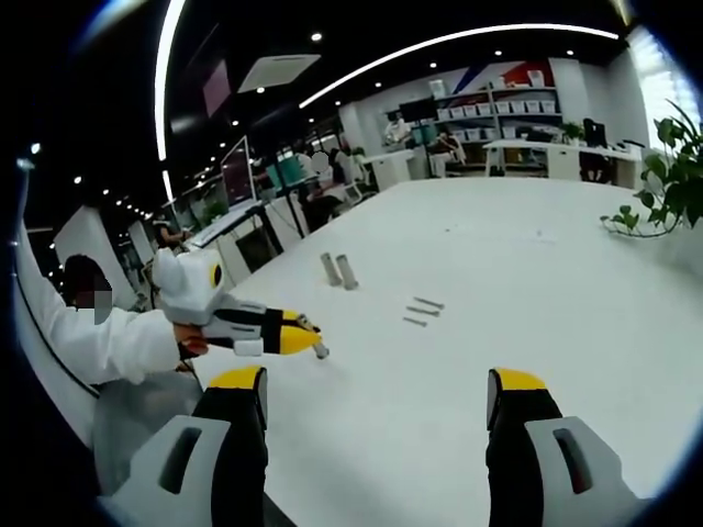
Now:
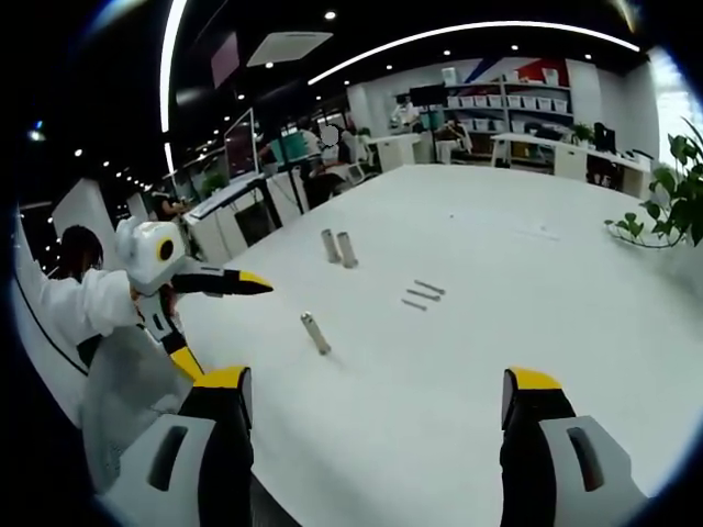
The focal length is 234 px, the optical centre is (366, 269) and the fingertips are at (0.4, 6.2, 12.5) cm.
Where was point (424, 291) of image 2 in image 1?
[423, 307]
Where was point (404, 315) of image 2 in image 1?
[405, 332]
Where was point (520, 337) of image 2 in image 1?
[517, 343]
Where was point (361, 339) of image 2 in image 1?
[366, 358]
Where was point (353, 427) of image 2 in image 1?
[360, 442]
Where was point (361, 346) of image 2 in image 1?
[366, 365]
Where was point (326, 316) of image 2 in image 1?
[331, 338]
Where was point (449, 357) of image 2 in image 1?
[450, 369]
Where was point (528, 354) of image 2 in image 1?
[525, 358]
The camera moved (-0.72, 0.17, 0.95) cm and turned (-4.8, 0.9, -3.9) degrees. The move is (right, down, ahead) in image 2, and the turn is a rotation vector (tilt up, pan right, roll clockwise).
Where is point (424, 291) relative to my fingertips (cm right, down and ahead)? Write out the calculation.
Same point in image 1: (423, 307)
Lens distortion: small
With the camera's turn undone = (423, 307) rotated by (4.8, -0.9, 3.9) degrees = (417, 291)
Shift in x = 417 - 424 = -7 px, too small to triangulate
Depth ≈ 33.0 cm
Right of the camera ≈ 8.4 cm
Down from the camera ≈ 3.3 cm
From the fingertips = (right, down, depth) - fingertips = (8.4, 3.3, 33.0) - (0.4, 6.2, 12.5) = (8.0, -2.9, 20.5) cm
If I closed now, would that point be between the fingertips? no
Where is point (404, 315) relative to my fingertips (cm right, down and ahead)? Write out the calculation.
Same point in image 1: (405, 332)
Lens distortion: small
With the camera's turn undone = (405, 332) rotated by (4.8, -0.9, 3.9) degrees = (397, 314)
Shift in x = 397 - 404 = -7 px, too small to triangulate
Depth ≈ 30.2 cm
Right of the camera ≈ 5.0 cm
Down from the camera ≈ 6.1 cm
From the fingertips = (right, down, depth) - fingertips = (5.0, 6.1, 30.2) - (0.4, 6.2, 12.5) = (4.6, -0.1, 17.7) cm
If I closed now, would that point be between the fingertips? no
